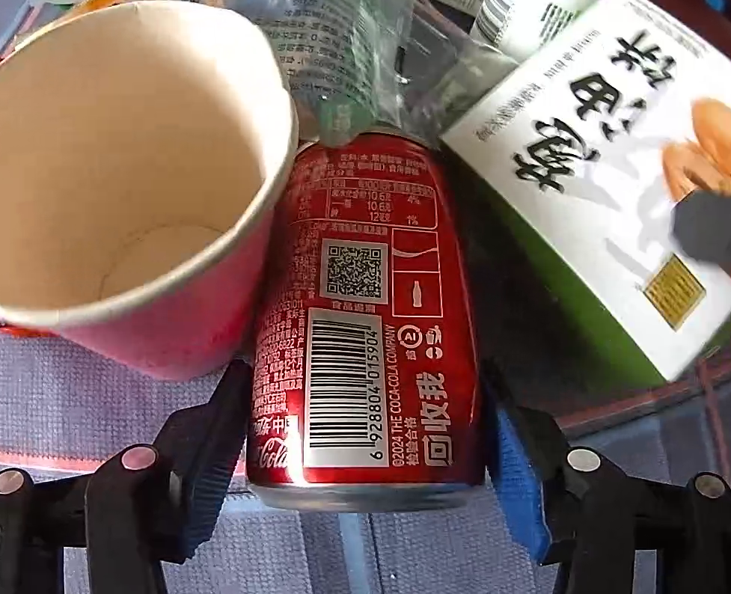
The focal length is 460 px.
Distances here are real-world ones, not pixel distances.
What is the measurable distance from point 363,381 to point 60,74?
9.1 centimetres

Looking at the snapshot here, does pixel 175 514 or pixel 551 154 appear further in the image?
pixel 551 154

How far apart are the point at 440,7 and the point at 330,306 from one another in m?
0.198

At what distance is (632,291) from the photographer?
0.108 metres

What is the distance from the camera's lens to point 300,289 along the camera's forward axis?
0.101 m

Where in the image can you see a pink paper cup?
(110, 191)

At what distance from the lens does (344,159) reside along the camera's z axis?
113 millimetres

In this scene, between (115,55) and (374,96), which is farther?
(374,96)

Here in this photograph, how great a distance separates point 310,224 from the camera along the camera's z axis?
10.6 centimetres

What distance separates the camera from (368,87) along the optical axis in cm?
11.4

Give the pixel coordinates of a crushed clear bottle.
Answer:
[327,11]

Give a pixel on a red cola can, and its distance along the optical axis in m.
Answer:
[364, 295], 0.100 m

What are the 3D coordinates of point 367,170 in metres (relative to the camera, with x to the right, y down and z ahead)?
(0.001, -0.031, 0.112)

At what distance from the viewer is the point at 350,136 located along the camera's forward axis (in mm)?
114

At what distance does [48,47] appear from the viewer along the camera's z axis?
2.60 inches

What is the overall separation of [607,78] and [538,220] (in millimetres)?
53

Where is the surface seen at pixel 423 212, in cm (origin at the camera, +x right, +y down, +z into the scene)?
(1.4, -2.0, 10.9)

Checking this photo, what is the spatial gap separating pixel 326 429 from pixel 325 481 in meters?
0.011

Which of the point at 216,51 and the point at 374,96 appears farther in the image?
the point at 374,96

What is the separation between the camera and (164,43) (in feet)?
0.266
